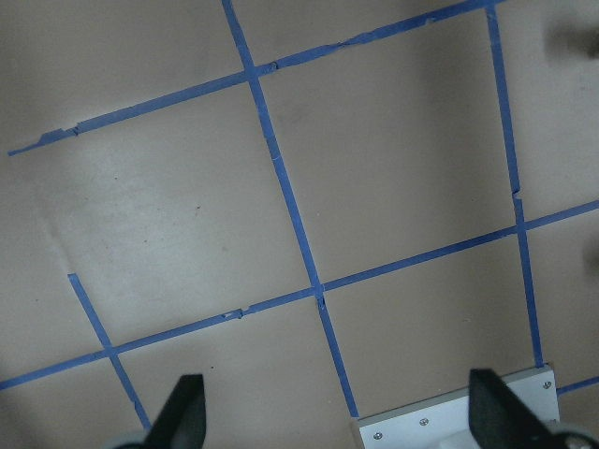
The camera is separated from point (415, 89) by 17.1 inches.
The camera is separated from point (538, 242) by 19.5 inches.
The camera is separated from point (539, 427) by 4.4 inches.
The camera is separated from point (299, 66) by 16.5 inches.
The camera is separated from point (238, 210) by 18.0 inches.
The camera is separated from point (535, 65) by 17.1 inches.
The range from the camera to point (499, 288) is 20.0 inches.
